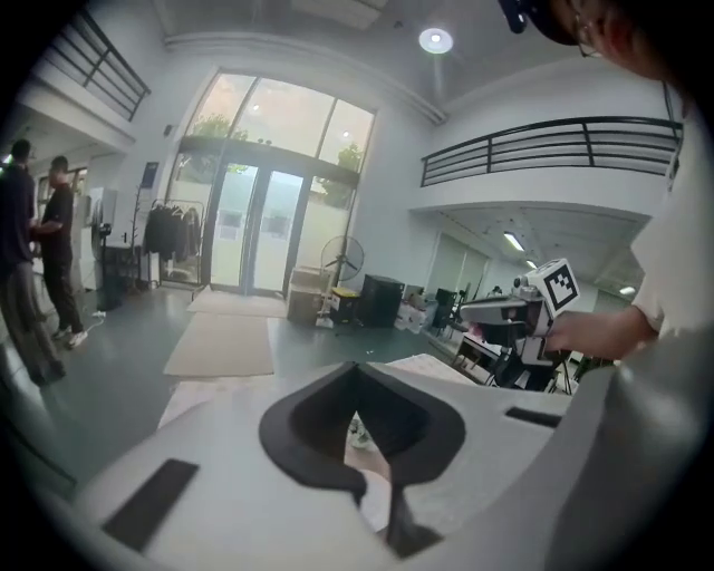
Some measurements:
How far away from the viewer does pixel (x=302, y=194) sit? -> about 2.84 meters
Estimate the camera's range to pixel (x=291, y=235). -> about 2.96 meters
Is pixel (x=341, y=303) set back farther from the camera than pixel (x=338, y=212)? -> no
